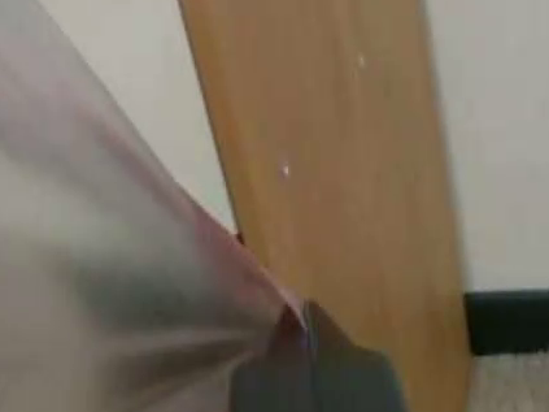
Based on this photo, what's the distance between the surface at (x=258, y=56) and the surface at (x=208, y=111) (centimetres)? It comes to 3.6 centimetres.
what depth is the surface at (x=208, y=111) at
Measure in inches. Around 11.5 inches.
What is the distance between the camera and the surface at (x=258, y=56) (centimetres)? Somewhere near 30.9 centimetres.
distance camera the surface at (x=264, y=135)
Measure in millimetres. Close to 308 millimetres.
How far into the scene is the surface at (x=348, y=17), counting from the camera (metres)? I'd estimate 0.413 metres.
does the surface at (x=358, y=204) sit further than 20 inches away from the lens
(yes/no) no
